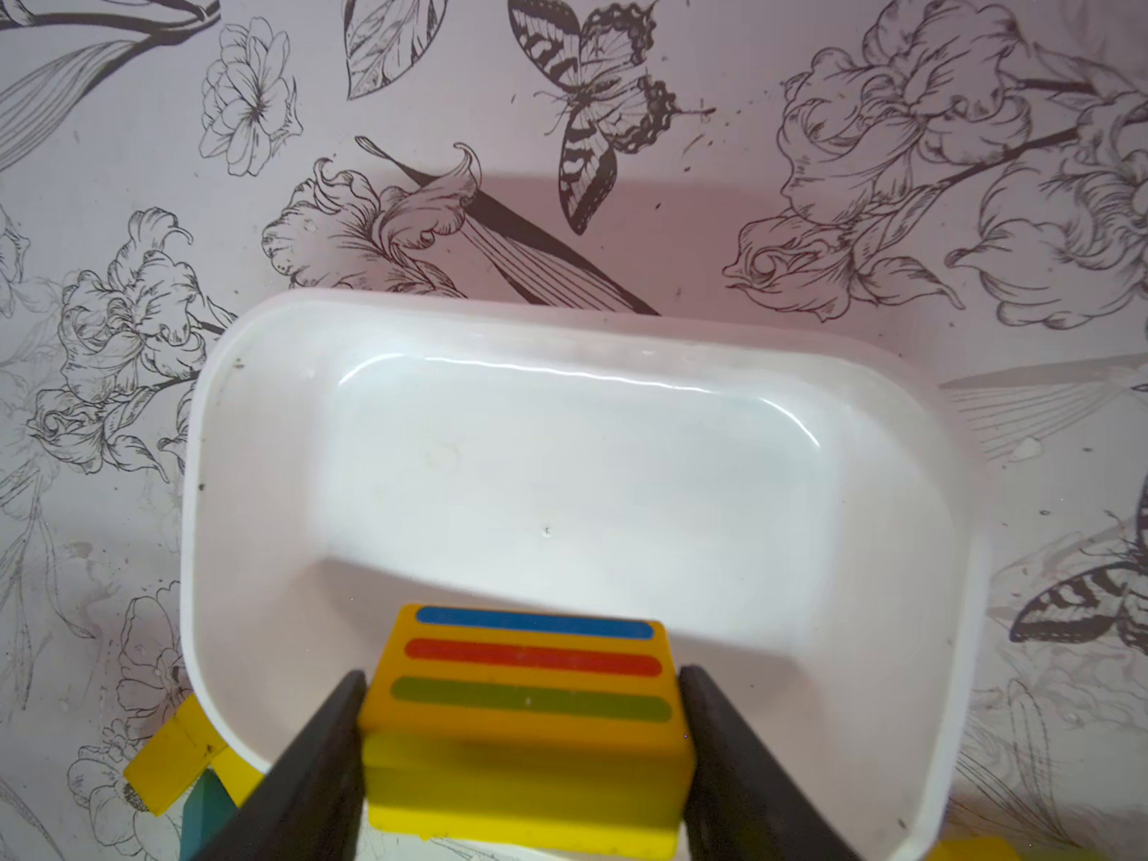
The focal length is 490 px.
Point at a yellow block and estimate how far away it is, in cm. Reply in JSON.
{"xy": [527, 742], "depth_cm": 8.2}
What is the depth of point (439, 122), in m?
0.21
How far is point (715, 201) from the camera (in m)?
0.19
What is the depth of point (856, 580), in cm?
17.7
